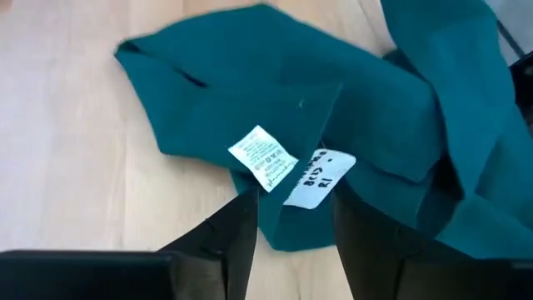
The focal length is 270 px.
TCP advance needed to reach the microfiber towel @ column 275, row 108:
0.105 metres
